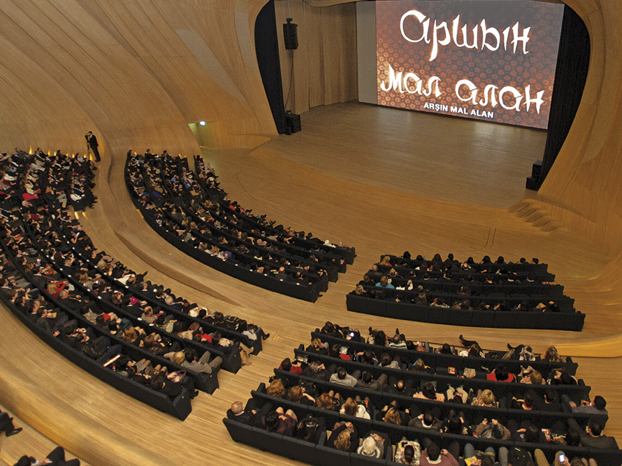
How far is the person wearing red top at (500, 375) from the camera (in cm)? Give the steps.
Edges: (486, 374), (515, 377)
Physical size ≈ 31.1 cm
Size in the image = √((515 - 486)² + (377 - 374)²) = 29 px
Focal length ≈ 500 px
Depth = focal length · physical size / size in the image = 500 · 31.1 / 29 = 536.2 cm
